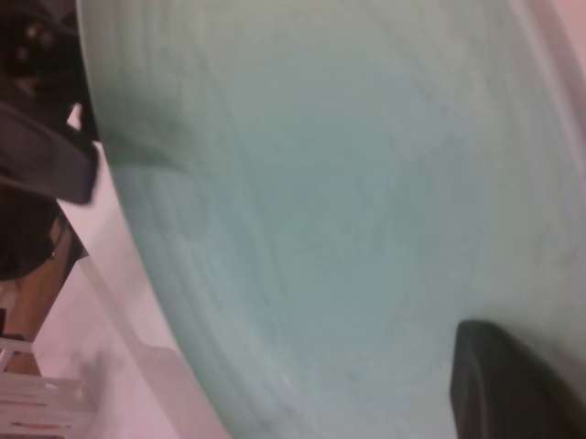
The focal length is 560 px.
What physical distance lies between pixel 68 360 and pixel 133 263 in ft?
2.612

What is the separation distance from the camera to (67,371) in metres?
1.208

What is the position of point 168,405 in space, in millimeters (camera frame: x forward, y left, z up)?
(944, 200, -306)

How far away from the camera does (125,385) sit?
3.423 ft

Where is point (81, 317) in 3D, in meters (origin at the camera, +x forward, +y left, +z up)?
(1.241, 0.458, -0.208)

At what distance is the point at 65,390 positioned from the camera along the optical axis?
116.5 cm

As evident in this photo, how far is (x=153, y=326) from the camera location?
0.487 meters

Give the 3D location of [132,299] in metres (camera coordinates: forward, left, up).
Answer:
(0.525, 0.146, -0.071)

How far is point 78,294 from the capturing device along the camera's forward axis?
4.199 feet

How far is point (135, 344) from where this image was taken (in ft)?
3.495

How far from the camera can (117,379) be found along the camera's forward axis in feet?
3.506

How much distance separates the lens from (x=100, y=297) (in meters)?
1.209

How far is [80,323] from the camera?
123.7 cm
